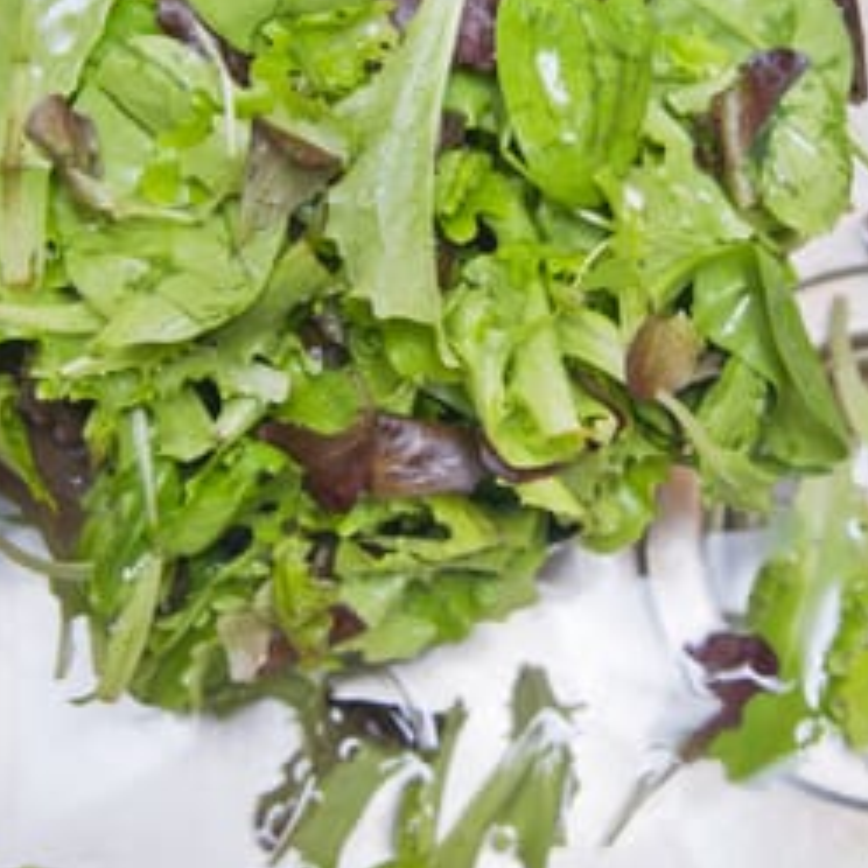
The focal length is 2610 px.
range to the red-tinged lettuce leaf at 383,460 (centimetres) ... 47.3
